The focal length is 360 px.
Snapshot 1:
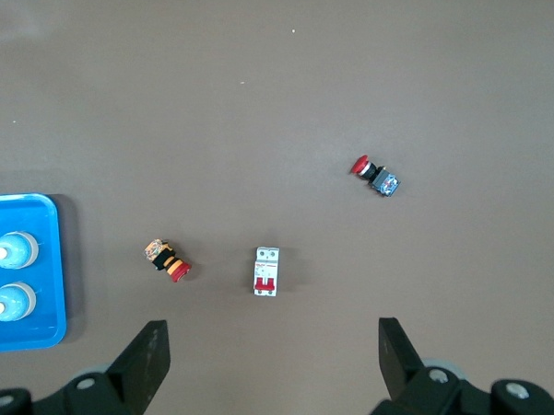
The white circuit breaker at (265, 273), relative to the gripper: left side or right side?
Left.
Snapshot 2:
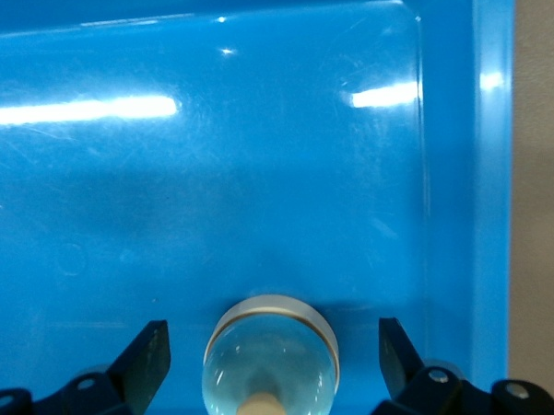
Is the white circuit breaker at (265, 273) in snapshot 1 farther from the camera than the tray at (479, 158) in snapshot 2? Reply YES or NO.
YES.
